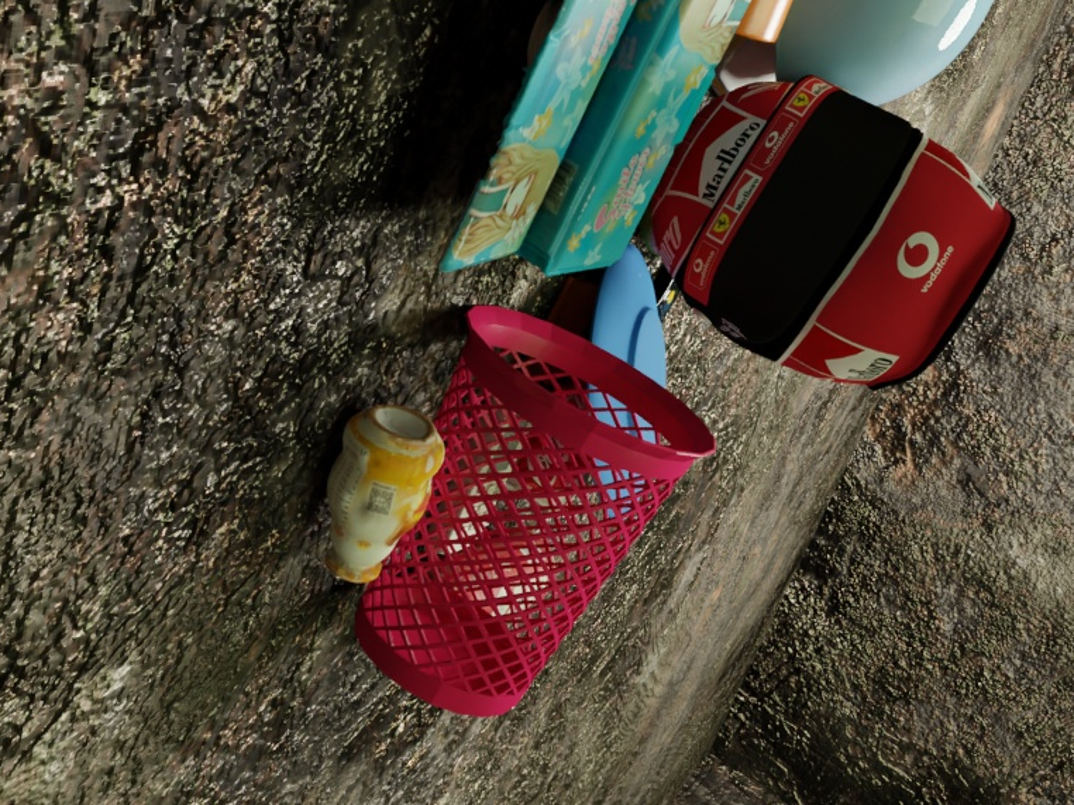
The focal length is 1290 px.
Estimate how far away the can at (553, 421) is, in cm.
105.3
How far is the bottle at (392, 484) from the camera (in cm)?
79.2
